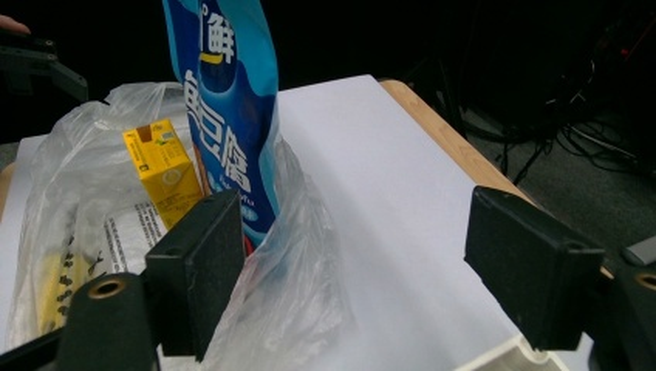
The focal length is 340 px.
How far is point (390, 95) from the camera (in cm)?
56.4
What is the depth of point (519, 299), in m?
0.08
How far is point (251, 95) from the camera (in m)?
0.17
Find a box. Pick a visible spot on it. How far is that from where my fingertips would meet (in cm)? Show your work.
Where the fingertips would meet: pixel (354, 205), depth ≈ 11.2 cm
Box: pixel (163, 163), depth ≈ 26.0 cm
Ahead = object depth - fingertip depth = 26.0 - 11.2 = 14.8 cm
Right of the fingertips ≈ -13.6 cm
Down from the fingertips ≈ -2.4 cm
Straight-line distance = √(ahead² + right² + down²) = √(14.8² + (-13.6)² + (-2.4)²) = 20.2 cm
